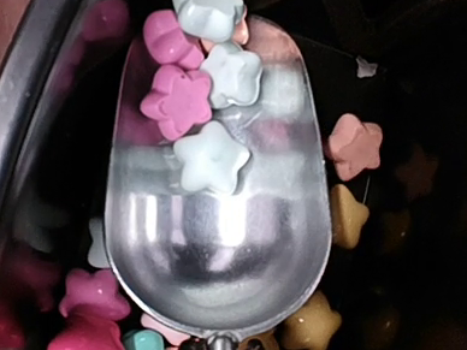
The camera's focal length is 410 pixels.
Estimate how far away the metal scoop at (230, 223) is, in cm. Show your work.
Physical size ≈ 5.7 cm
Opposite edges: (106, 239), (329, 212)
Size in pixels = √((329 - 106)² + (239 - 212)²) = 225 px
Distance = focal length × physical size / size in pixels = 410 × 5.7 / 225 = 10.4 cm
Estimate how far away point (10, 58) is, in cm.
6.6
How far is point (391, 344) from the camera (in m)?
0.102
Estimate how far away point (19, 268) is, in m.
0.074
